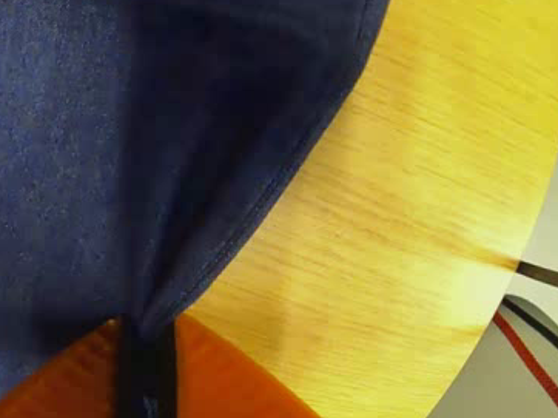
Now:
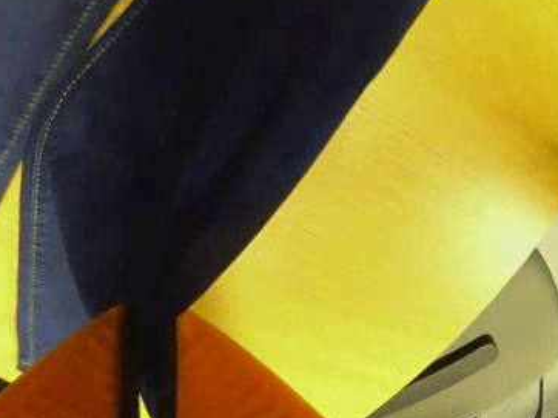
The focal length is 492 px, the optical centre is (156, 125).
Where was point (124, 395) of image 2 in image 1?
on the gripper
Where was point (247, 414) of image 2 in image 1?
on the gripper
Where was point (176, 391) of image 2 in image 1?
on the gripper
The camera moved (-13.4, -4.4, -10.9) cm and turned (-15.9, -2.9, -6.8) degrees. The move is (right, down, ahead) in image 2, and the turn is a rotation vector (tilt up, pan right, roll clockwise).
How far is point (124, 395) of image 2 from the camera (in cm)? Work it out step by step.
Same point in image 1: it moves with the camera, so can't triangulate
Depth by eye ≈ 9.6 cm
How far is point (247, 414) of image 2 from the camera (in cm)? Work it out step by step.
Same point in image 1: it moves with the camera, so can't triangulate
Depth by eye ≈ 8.7 cm
